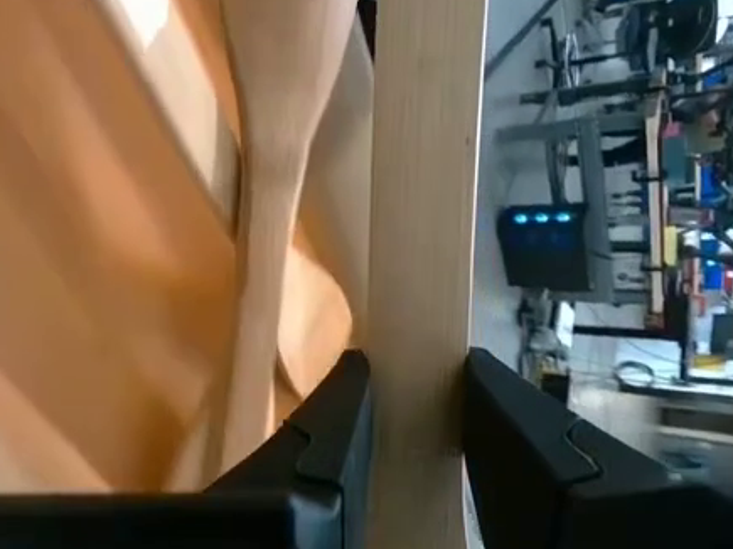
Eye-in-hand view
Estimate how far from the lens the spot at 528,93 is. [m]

3.532 m.

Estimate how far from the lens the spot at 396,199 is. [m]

0.092 m.

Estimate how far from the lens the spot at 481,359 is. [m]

0.097 m.

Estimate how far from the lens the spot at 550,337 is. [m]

3.953 m.

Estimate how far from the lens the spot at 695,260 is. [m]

3.221 m.

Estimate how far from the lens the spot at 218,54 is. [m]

0.240 m.

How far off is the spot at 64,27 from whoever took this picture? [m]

0.190 m.

